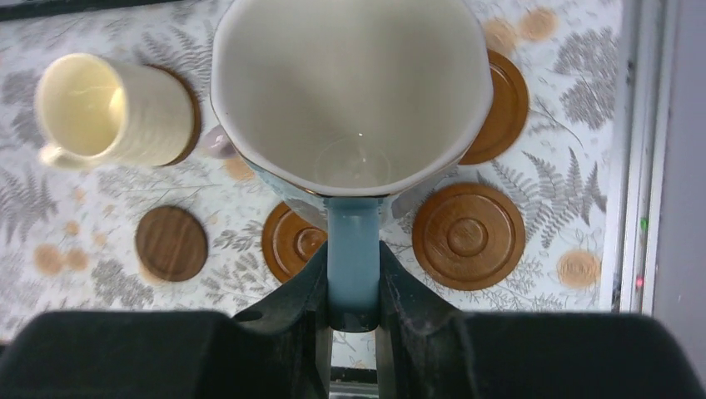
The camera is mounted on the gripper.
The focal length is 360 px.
### Seen from the camera, does reaching the light blue cup from its left put the hand between the white mug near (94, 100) and the light blue cup?
Yes.

### For someone standing across from the camera and looking straight back at it, is the light blue cup to the left or right of the white mug?
Left.

